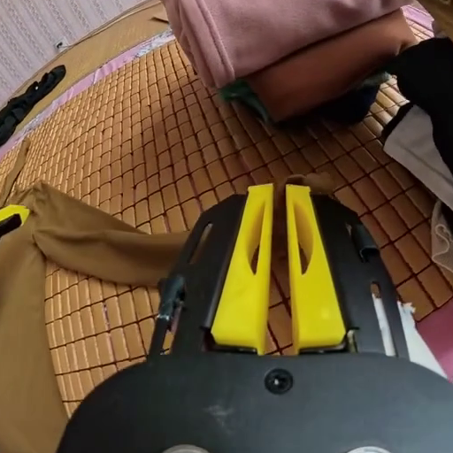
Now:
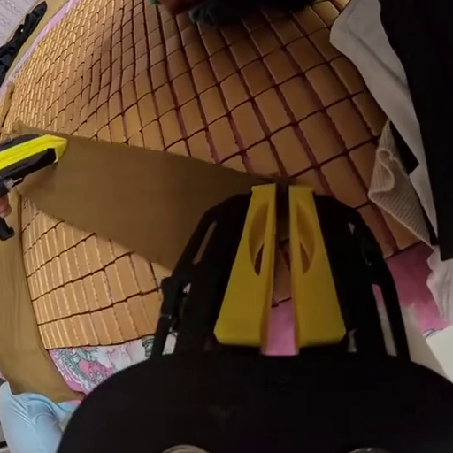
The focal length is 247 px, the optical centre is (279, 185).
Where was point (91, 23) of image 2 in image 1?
[132, 101]
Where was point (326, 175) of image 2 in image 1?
[399, 248]
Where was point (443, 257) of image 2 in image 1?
out of view
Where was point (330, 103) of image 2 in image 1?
[392, 197]
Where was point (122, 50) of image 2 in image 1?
[182, 136]
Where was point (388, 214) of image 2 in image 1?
[443, 269]
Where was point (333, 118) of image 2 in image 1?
[395, 207]
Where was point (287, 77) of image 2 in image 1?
[356, 177]
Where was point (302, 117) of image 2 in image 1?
[373, 207]
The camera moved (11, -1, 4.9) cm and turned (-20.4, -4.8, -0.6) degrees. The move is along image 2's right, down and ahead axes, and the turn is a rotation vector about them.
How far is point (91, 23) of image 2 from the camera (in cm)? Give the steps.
Match in image 1: (132, 101)
Lens distortion: too large to triangulate
Depth by eye ~ 37.6 cm
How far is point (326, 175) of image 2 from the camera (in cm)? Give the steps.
Match in image 1: (399, 248)
Lens distortion: too large to triangulate
Depth by eye ~ 18.7 cm
